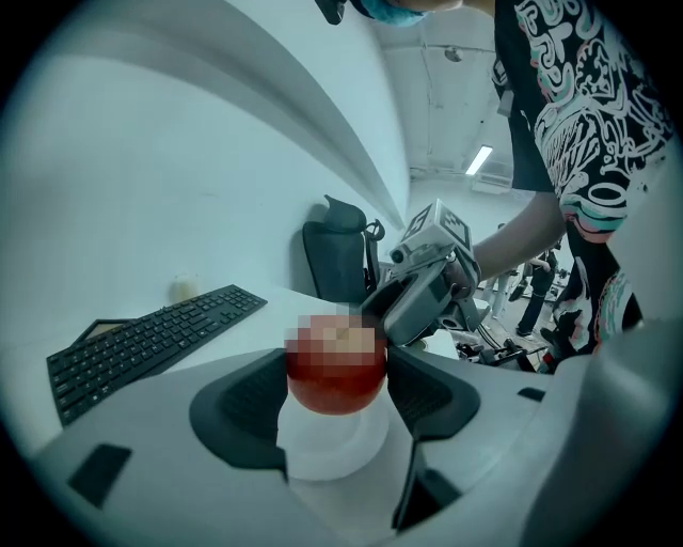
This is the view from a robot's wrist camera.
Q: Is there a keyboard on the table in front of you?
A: Yes, there is.
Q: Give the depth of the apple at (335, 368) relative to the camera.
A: Approximately 7.9 cm.
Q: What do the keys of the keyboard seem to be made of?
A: They seem to be made of black plastic.
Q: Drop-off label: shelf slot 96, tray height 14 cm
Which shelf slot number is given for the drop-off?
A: The drop-off is shelf slot 96.
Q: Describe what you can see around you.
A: A round red object, partly pixelated, is between two dark gripper jaws above a white dish on a pale table, with a black keyboard to the left. On the right, a person in a black and white patterned top is holding another gripper-like device. An office chair and more people are in the background of a bright room.
